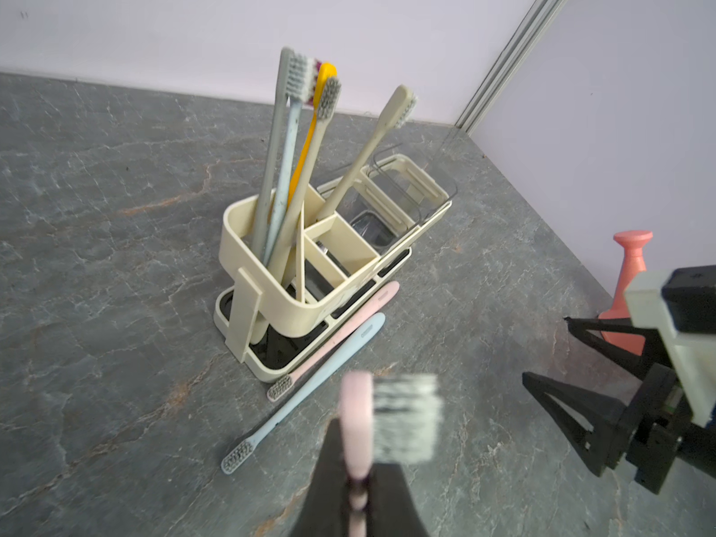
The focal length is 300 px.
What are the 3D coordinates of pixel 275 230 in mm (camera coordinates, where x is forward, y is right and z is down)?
(205, -56, -25)

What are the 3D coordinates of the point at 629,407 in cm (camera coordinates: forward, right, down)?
(20.5, 17.8, 8.5)

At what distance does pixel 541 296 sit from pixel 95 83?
0.647 m

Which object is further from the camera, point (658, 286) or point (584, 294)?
point (584, 294)

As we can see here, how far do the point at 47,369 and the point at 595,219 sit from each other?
804mm

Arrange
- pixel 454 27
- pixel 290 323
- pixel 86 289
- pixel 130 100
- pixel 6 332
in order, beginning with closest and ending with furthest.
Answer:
1. pixel 290 323
2. pixel 6 332
3. pixel 86 289
4. pixel 130 100
5. pixel 454 27

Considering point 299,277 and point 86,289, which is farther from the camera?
point 86,289

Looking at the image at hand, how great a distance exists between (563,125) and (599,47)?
0.130 m

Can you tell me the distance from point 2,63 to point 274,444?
1.553ft

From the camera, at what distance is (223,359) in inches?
9.29

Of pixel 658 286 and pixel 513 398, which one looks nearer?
pixel 658 286

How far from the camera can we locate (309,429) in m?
0.235

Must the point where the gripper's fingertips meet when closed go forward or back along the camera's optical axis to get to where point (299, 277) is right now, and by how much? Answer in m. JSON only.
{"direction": "forward", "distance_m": 0.079}

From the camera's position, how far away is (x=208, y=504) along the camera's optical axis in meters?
0.187

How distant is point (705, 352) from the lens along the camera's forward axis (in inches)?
7.29

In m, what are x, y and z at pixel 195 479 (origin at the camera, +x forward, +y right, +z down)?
(0.191, -0.104, 0.126)

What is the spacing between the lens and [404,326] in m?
0.330

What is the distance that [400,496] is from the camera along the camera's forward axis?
6.7 cm

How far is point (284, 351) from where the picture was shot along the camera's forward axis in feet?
0.794

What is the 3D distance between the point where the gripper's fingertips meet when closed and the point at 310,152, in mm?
148

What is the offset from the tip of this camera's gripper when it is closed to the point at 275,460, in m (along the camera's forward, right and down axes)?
(0.119, -0.056, 0.078)

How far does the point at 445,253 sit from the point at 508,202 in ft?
0.908

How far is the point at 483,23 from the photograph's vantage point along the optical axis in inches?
23.17

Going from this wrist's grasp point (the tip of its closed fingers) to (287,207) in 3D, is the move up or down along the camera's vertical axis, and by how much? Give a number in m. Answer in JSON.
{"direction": "up", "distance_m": 0.088}

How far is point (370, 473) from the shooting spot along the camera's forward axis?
7.4 cm

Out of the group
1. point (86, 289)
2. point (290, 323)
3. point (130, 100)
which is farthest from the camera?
point (130, 100)

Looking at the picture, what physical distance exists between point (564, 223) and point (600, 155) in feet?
0.427
